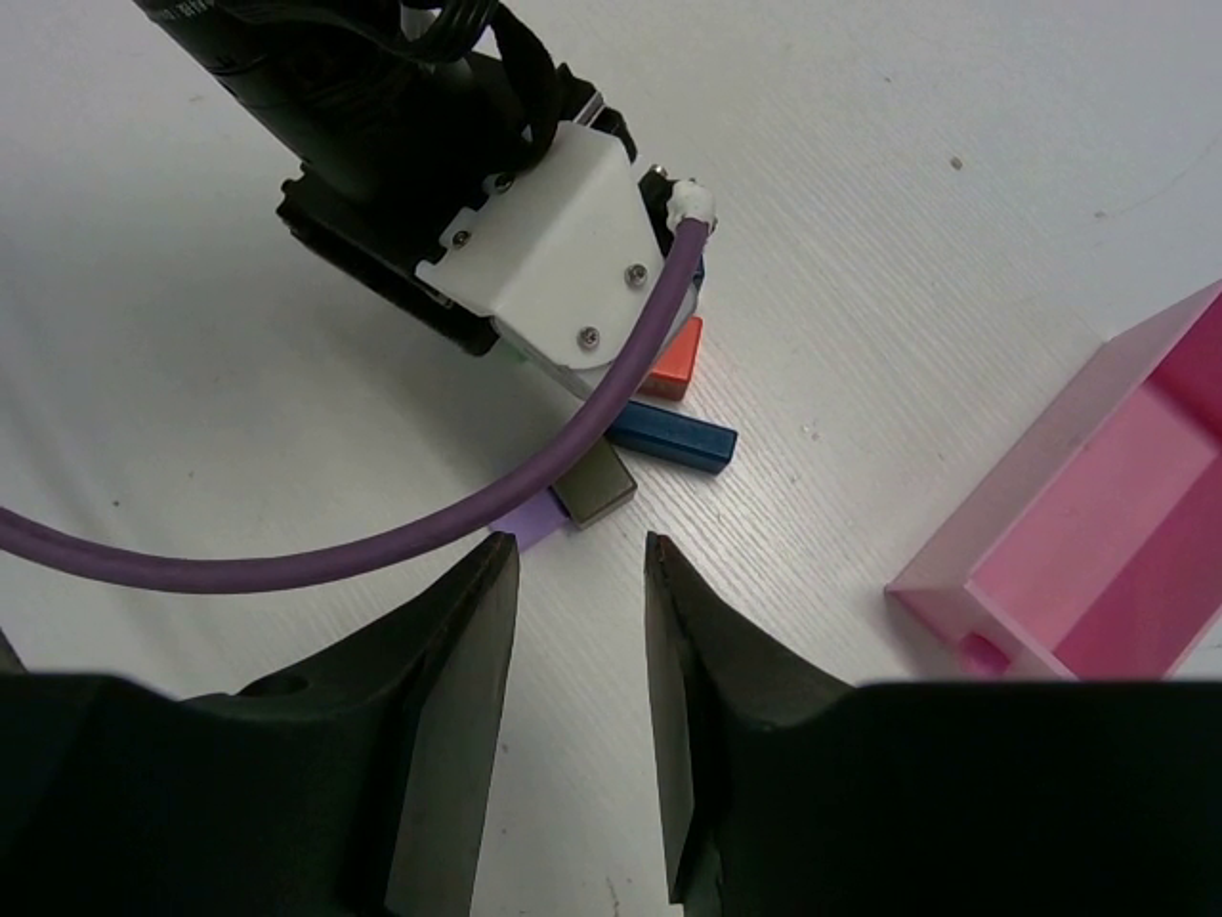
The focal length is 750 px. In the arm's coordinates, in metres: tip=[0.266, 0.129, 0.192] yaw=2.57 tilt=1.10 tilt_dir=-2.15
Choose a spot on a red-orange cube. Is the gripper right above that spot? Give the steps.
Red-orange cube: pixel (669, 383)
Where the gripper would land: (587, 595)
Gap right in the picture ≈ 0.034 m
Gap up in the picture ≈ 0.088 m
Picture right, in the arm's axes = (cos(yaw), sin(yaw)) = (cos(2.57), sin(2.57)) = (-0.841, 0.541)
Picture up, in the arm's axes = (-sin(yaw), cos(yaw)) = (-0.541, -0.841)
Move = gap right * picture right + gap up * picture up = 0.034 * (-0.841, 0.541) + 0.088 * (-0.541, -0.841) = (-0.076, -0.056) m
New position = tip + move = (0.266, 0.129) + (-0.076, -0.056) = (0.190, 0.073) m
Length of the move = sqrt((-0.076)^2 + (-0.056)^2) = 0.094 m
Lined up (within 0.02 m)? 0.094 >= 0.02, so no
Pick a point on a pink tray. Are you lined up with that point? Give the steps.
Pink tray: pixel (1075, 568)
Where the gripper would land: (587, 595)
Gap right in the picture ≈ 0.217 m
Gap up in the picture ≈ 0.014 m
Picture right, in the arm's axes = (cos(yaw), sin(yaw)) = (cos(2.57), sin(2.57)) = (-0.841, 0.541)
Picture up, in the arm's axes = (-sin(yaw), cos(yaw)) = (-0.541, -0.841)
Move = gap right * picture right + gap up * picture up = 0.217 * (-0.841, 0.541) + 0.014 * (-0.541, -0.841) = (-0.190, 0.106) m
New position = tip + move = (0.266, 0.129) + (-0.190, 0.106) = (0.076, 0.235) m
Length of the move = sqrt((-0.190)^2 + 0.106^2) = 0.218 m
Lined up (within 0.02 m)? 0.218 >= 0.02, so no
